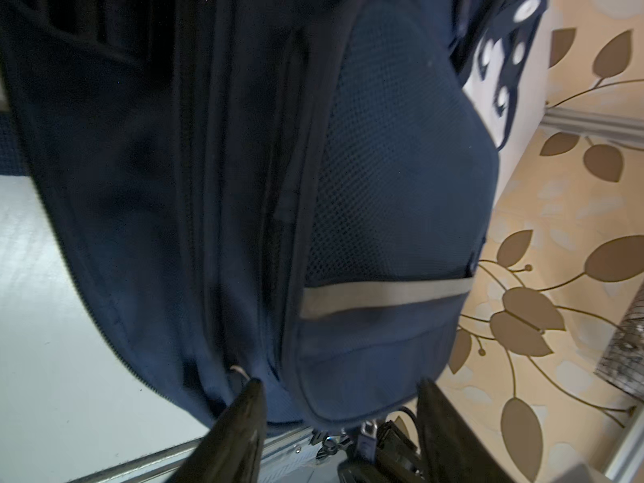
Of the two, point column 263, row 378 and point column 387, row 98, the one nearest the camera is point column 387, row 98.
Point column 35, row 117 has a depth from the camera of 10 cm.
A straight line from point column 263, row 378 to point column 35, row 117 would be 12 cm long.
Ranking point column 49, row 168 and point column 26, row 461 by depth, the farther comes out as point column 26, row 461.
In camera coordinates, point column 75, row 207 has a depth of 11 cm.
